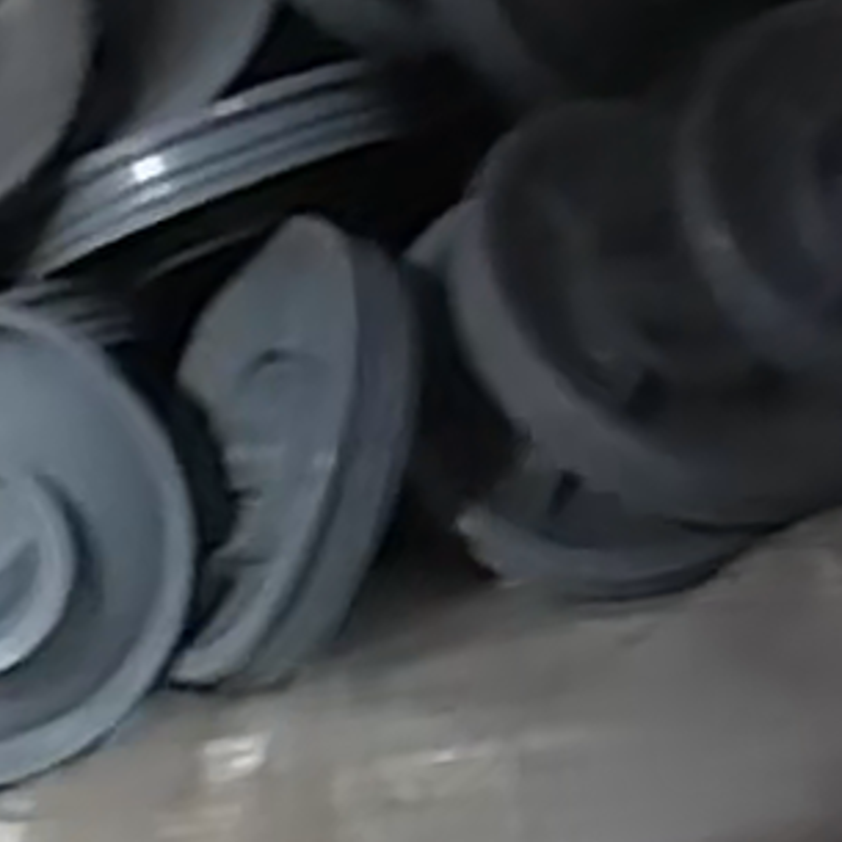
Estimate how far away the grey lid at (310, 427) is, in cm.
65.0
